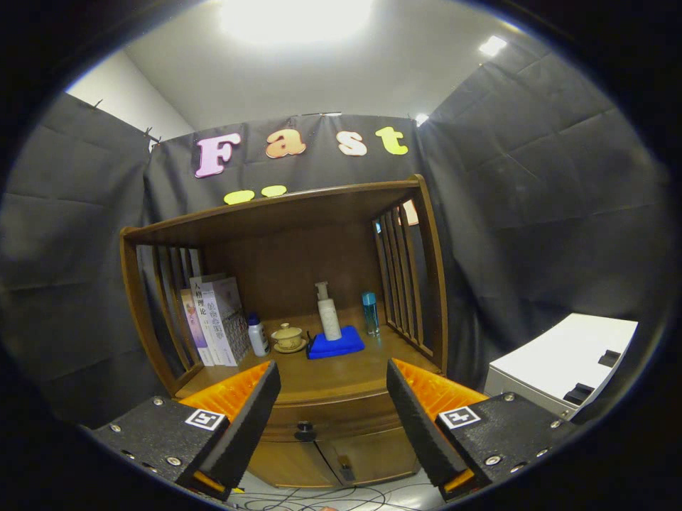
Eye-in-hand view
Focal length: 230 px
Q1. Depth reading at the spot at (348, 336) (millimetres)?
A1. 581 millimetres.

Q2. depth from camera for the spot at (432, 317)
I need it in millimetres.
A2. Roughly 359 millimetres.

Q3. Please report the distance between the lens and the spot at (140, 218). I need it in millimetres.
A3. It's 826 millimetres away.

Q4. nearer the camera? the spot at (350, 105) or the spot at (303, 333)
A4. the spot at (303, 333)

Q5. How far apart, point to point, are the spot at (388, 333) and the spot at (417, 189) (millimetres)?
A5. It's about 453 millimetres.

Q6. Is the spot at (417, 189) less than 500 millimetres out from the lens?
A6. Yes

